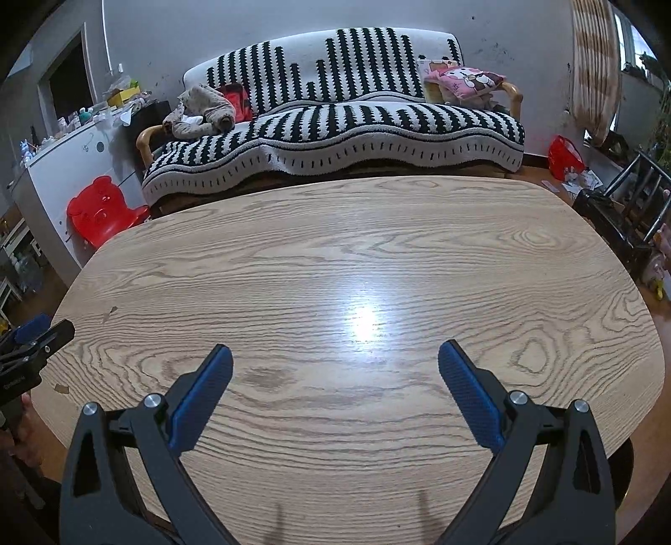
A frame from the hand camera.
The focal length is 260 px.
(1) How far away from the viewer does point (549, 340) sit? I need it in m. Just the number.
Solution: 0.195
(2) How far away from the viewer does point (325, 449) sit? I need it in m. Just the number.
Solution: 0.169
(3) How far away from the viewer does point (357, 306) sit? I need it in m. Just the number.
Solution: 0.265
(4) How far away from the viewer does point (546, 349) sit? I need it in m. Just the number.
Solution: 0.189
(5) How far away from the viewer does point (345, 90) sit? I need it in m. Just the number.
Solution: 1.055
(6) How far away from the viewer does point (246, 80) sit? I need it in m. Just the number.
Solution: 1.025
